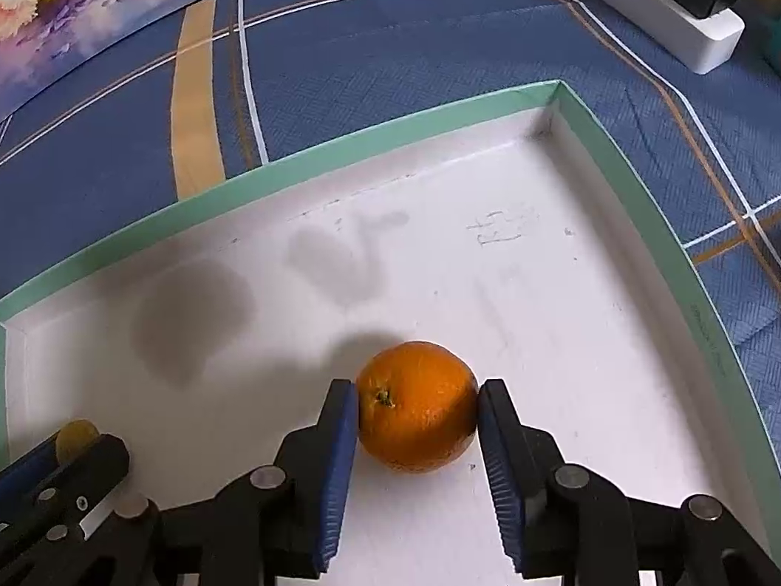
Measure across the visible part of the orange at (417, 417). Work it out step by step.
Physical size ~ 3.7 cm
Edges: (417, 341), (417, 473)
Size in the image = 473 - 341 = 132 px
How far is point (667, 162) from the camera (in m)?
0.177
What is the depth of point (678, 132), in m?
0.181
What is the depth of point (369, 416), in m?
0.116
